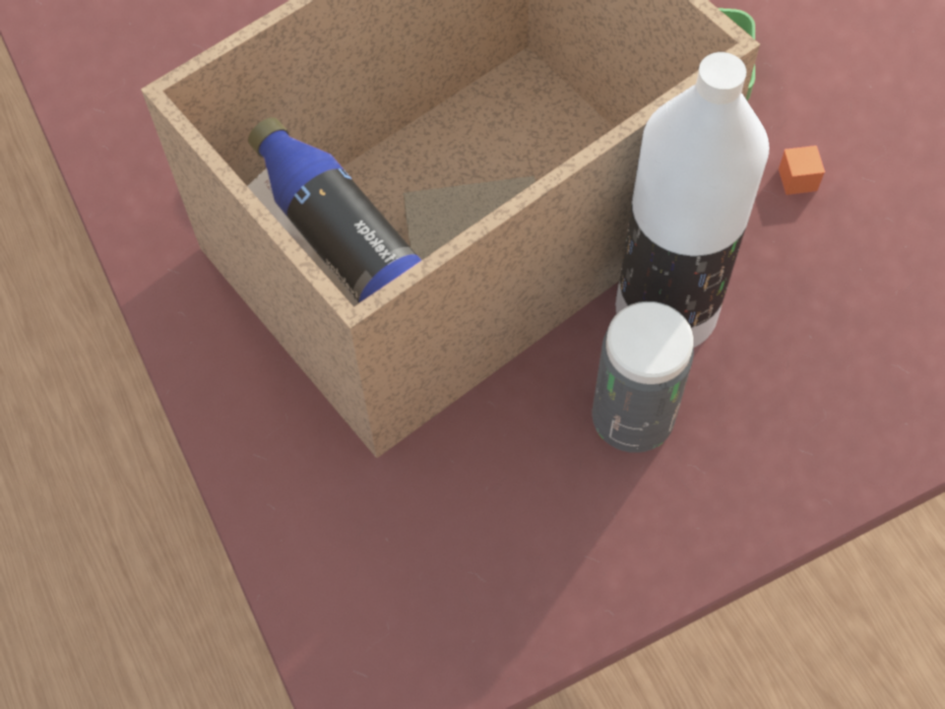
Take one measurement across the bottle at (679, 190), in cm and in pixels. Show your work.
Real span ≈ 8.6 cm
Opposite edges: (636, 177), (750, 212)
Span in the image = √((750 − 636)² + (212 − 177)²) = 119 px
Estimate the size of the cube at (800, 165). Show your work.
Real span ≈ 4.0 cm
Opposite edges: (798, 147), (804, 192)
Span in the image = √((804 − 798)² + (192 − 147)²) = 45 px
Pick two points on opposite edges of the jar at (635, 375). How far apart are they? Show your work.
Real span ≈ 6.5 cm
Opposite edges: (598, 366), (684, 388)
Span in the image = √((684 − 598)² + (388 − 366)²) = 89 px
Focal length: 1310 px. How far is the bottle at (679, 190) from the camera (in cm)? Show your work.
Distance = focal length × real span / span in the image = 1310 × 8.6 / 119 = 94.7 cm
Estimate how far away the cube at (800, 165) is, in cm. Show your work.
Distance = focal length × real span / span in the image = 1310 × 4.0 / 45 = 116.4 cm
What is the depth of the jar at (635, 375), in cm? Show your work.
Distance = focal length × real span / span in the image = 1310 × 6.5 / 89 = 95.7 cm
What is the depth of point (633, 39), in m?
1.10
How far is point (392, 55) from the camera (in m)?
1.12
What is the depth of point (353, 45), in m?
1.08
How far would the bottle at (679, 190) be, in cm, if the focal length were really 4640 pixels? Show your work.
Distance = focal length × real span / span in the image = 4640 × 8.6 / 119 = 335.3 cm
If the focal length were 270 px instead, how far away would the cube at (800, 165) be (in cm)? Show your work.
Distance = focal length × real span / span in the image = 270 × 4.0 / 45 = 24.0 cm
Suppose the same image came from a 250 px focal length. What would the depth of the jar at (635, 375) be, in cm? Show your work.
Distance = focal length × real span / span in the image = 250 × 6.5 / 89 = 18.3 cm
